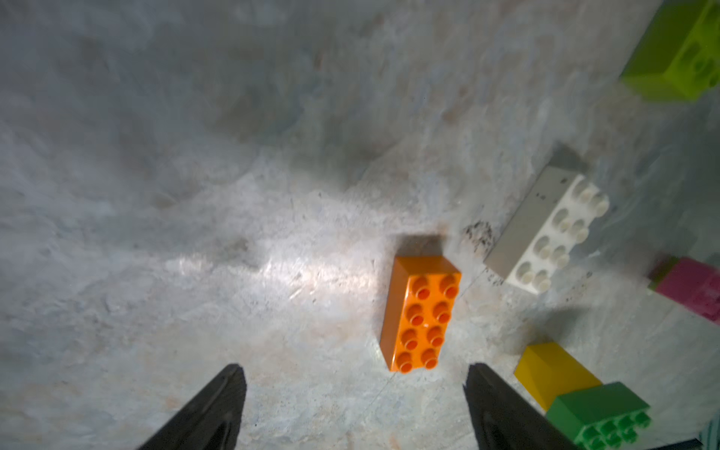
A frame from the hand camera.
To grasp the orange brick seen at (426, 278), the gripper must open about 3.6 cm.
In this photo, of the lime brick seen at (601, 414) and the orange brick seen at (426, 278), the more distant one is the lime brick.
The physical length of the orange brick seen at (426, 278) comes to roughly 6.5 cm.
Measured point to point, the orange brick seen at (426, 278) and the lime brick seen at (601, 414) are 15.4 cm apart.
